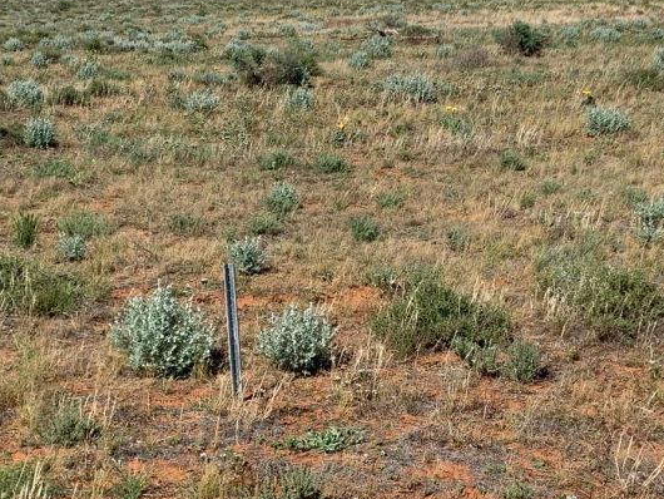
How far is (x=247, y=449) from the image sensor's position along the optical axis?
6.51 meters

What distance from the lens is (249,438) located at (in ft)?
21.9

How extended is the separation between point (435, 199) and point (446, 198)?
157 millimetres

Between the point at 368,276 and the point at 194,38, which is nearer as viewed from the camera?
the point at 368,276

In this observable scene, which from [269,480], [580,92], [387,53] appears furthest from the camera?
[387,53]

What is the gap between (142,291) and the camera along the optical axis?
942 cm

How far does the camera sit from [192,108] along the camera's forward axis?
17738 mm

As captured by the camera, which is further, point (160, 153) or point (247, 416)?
point (160, 153)

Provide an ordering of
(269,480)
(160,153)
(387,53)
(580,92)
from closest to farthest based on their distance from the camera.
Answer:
(269,480), (160,153), (580,92), (387,53)

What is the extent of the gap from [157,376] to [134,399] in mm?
414

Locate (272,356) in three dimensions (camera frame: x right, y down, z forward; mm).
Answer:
(-448, 806, 7736)

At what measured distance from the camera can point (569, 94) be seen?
761 inches

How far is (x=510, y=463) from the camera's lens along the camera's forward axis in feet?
21.1

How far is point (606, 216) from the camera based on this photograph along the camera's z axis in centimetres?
1201

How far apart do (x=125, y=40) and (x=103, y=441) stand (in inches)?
933

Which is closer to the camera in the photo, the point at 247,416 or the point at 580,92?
the point at 247,416

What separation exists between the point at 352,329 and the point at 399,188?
4.83 meters

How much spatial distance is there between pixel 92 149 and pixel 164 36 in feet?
54.4

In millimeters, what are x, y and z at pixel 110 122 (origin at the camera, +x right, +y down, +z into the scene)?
(-3584, -2051, 16832)

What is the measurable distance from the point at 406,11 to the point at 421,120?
27132mm

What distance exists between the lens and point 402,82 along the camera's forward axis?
19.5m

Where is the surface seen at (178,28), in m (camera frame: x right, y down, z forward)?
(-5.12, -7.35, 34.86)

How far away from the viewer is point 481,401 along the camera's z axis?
24.1 feet
